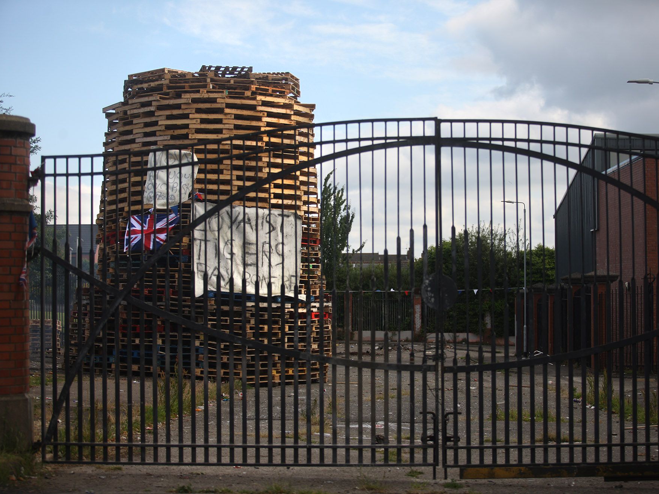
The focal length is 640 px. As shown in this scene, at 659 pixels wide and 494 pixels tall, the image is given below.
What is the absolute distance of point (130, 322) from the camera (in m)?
5.86

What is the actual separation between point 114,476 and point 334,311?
7.92ft

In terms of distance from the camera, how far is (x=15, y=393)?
5714 mm

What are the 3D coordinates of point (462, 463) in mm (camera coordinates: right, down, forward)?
(1403, 2286, 6772)

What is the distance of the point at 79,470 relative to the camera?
5.74 meters

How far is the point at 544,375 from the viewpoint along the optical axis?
221 inches

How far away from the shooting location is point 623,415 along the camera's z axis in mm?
5540

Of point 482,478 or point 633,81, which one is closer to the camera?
point 482,478

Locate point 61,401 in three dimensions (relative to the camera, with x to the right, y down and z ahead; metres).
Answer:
(-2.37, 1.37, 5.65)

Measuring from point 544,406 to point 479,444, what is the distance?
0.66 m

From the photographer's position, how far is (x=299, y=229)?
10.7 metres

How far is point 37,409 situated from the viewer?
9.24 metres

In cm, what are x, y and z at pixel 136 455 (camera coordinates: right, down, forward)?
(-200, 215, 662)

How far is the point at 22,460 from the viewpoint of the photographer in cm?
546

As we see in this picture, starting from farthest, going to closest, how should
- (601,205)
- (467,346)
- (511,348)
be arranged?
(511,348)
(601,205)
(467,346)

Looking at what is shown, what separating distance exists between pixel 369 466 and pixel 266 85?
31.8 feet

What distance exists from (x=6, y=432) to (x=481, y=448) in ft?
13.5

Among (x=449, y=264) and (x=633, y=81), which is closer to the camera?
(x=633, y=81)

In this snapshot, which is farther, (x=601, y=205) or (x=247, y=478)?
(x=601, y=205)

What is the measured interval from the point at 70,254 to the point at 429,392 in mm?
10371

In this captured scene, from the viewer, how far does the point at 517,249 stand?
5296mm

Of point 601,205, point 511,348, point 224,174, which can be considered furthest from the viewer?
point 511,348

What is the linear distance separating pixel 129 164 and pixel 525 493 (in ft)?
14.9
